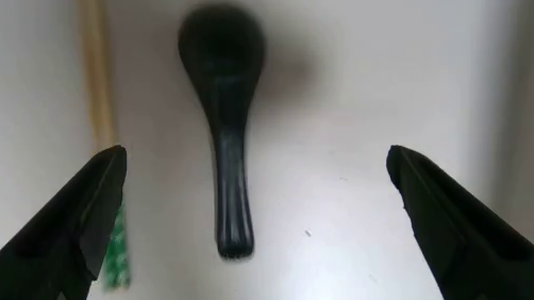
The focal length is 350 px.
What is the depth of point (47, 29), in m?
0.19
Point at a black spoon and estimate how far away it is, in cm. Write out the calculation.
Position in the image: (221, 45)
Edges: (221, 4), (221, 255)
Apparent size = 255 − 4 = 251 px
Real size ≈ 14.4 cm
Distance from the camera = focal length × real size ÷ apparent size = 350 × 14.4 ÷ 251 = 20.1 cm
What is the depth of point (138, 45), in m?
0.20
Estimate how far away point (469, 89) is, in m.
0.20
